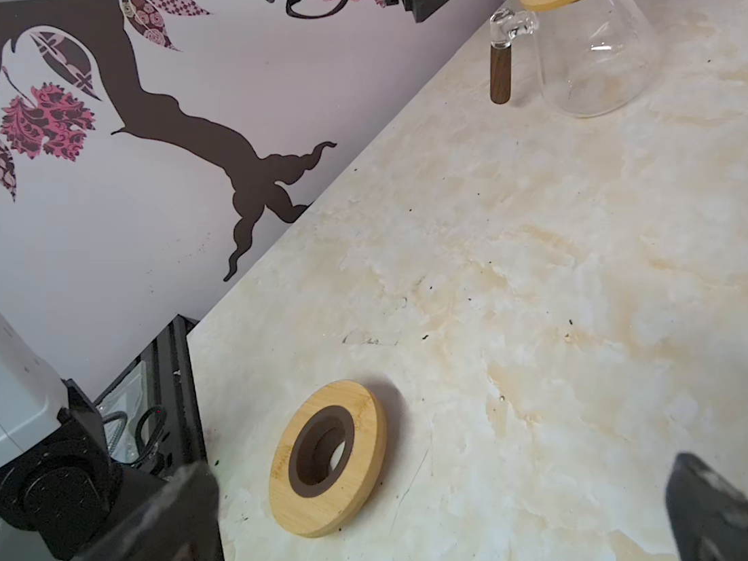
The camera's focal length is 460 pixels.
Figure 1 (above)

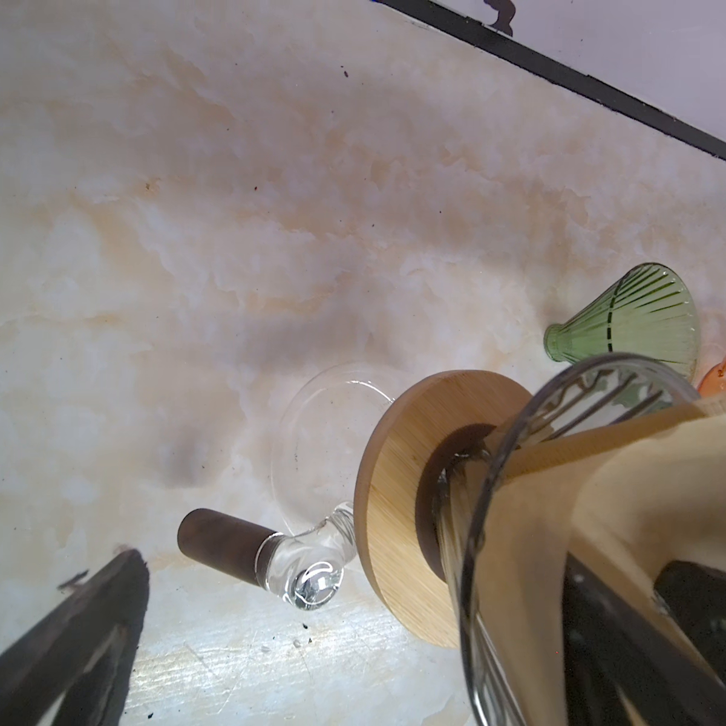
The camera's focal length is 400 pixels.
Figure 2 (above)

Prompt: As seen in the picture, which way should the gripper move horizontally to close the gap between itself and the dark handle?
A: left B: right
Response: A

